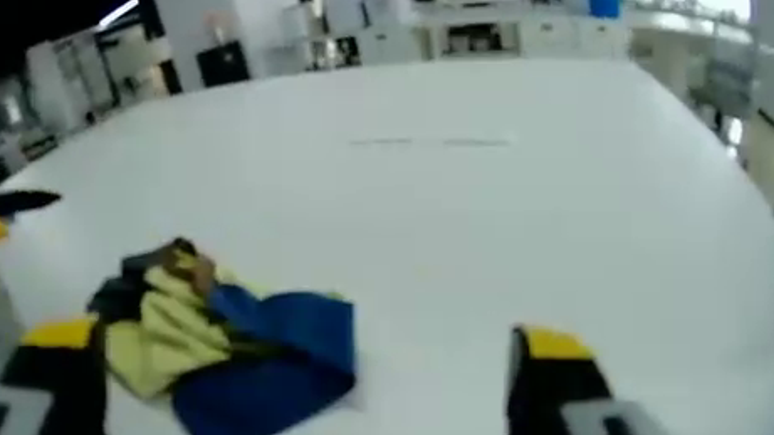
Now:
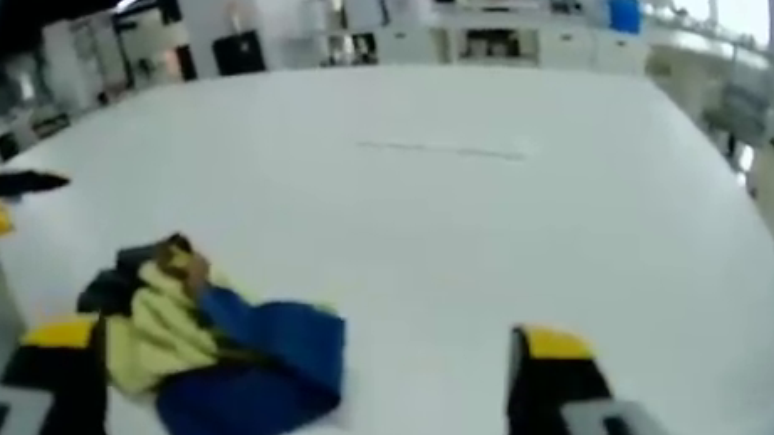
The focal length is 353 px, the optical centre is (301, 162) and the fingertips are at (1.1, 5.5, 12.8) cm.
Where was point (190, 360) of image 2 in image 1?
[203, 357]
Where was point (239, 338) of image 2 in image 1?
[251, 331]
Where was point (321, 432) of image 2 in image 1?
[338, 416]
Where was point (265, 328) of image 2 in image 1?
[276, 319]
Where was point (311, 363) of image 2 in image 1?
[324, 348]
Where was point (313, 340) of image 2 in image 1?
[324, 326]
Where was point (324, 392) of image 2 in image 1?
[339, 374]
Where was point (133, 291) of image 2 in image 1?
[141, 295]
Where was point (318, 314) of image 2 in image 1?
[328, 301]
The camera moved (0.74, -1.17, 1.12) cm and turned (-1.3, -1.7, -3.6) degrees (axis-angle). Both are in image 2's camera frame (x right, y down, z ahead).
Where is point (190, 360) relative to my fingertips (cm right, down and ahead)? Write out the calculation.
In image 1: (203, 357)
Lens distortion: too large to triangulate
Depth ~ 24.0 cm
Right of the camera ~ -8.9 cm
Down from the camera ~ 15.8 cm
Offset = (right, down, depth) - fingertips = (-8.9, 15.8, 24.0) - (1.1, 5.5, 12.8) = (-10.0, 10.3, 11.2) cm
If I closed now, would that point be between the fingertips? no
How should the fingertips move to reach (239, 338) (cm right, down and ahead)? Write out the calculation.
In image 1: (251, 331)
Lens distortion: too large to triangulate
Depth ~ 23.6 cm
Right of the camera ~ -4.6 cm
Down from the camera ~ 13.1 cm
Offset = (right, down, depth) - fingertips = (-4.6, 13.1, 23.6) - (1.1, 5.5, 12.8) = (-5.7, 7.6, 10.8) cm
If I closed now, would that point be between the fingertips? no
